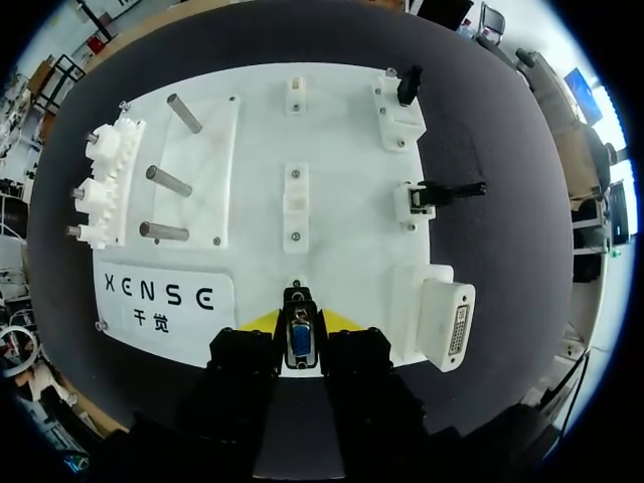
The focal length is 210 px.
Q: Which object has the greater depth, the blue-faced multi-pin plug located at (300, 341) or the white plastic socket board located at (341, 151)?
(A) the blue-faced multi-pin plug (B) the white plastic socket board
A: (B)
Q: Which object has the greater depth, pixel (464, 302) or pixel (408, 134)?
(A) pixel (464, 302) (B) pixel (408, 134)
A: (B)
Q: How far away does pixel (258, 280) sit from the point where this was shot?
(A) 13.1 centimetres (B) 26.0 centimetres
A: (A)
